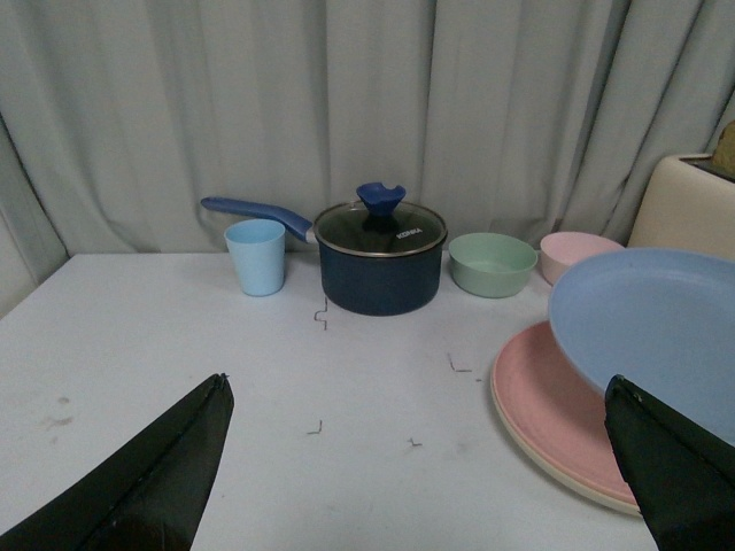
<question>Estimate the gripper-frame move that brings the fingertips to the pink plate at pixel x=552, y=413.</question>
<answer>right by 16.4 cm, down by 24.8 cm, forward by 22.8 cm</answer>
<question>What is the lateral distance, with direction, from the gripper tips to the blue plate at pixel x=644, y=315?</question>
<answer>right by 25.0 cm</answer>
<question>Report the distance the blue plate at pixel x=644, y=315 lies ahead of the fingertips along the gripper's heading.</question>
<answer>around 27.3 cm</answer>
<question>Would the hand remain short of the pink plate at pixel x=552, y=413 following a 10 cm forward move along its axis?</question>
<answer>yes</answer>
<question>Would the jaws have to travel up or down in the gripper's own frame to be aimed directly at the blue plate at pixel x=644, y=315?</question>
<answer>down</answer>
